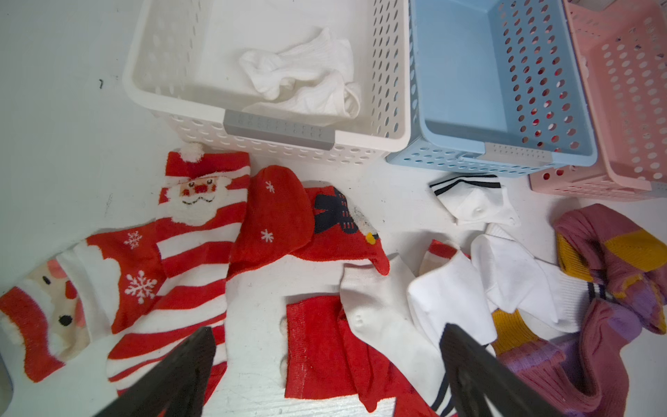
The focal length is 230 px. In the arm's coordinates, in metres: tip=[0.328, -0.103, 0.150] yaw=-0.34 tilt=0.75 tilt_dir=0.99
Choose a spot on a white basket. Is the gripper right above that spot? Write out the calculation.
White basket: pixel (186, 79)
Where the gripper would land: (298, 298)
Offset right in the image ~ -0.118 m
Offset up in the image ~ 0.195 m
Image right, in the arm's axes = (cos(yaw), sin(yaw)) = (cos(-0.34), sin(-0.34)) = (0.943, -0.333)
Image up, in the arm's axes = (-sin(yaw), cos(yaw)) = (0.333, 0.943)
Move = offset right * image right + offset up * image up = -0.118 * (0.943, -0.333) + 0.195 * (0.333, 0.943) = (-0.046, 0.223) m
Goal = tip + move = (0.328, -0.103) + (-0.046, 0.223) = (0.282, 0.120) m
Length of the move = sqrt((-0.046)**2 + 0.223**2) = 0.228 m
Lined up (within 0.02 m)? 0.228 >= 0.02, so no
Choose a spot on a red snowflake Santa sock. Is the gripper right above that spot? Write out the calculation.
Red snowflake Santa sock: pixel (346, 239)
Where the gripper would land: (298, 298)
Offset right in the image ~ 0.037 m
Offset up in the image ~ 0.050 m
Image right, in the arm's axes = (cos(yaw), sin(yaw)) = (cos(-0.34), sin(-0.34)) = (0.943, -0.333)
Image up, in the arm's axes = (-sin(yaw), cos(yaw)) = (0.333, 0.943)
Move = offset right * image right + offset up * image up = 0.037 * (0.943, -0.333) + 0.050 * (0.333, 0.943) = (0.052, 0.035) m
Goal = tip + move = (0.328, -0.103) + (0.052, 0.035) = (0.380, -0.068) m
Length of the move = sqrt(0.052**2 + 0.035**2) = 0.063 m
Lined up (within 0.02 m)? 0.063 >= 0.02, so no
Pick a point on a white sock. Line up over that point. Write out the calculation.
White sock: pixel (323, 55)
Where the gripper would land: (298, 298)
Offset right in the image ~ 0.015 m
Offset up in the image ~ 0.232 m
Image right, in the arm's axes = (cos(yaw), sin(yaw)) = (cos(-0.34), sin(-0.34)) = (0.943, -0.333)
Image up, in the arm's axes = (-sin(yaw), cos(yaw)) = (0.333, 0.943)
Move = offset right * image right + offset up * image up = 0.015 * (0.943, -0.333) + 0.232 * (0.333, 0.943) = (0.091, 0.214) m
Goal = tip + move = (0.328, -0.103) + (0.091, 0.214) = (0.419, 0.111) m
Length of the move = sqrt(0.091**2 + 0.214**2) = 0.233 m
Lined up before the move (within 0.02 m)? 0.233 >= 0.02, so no
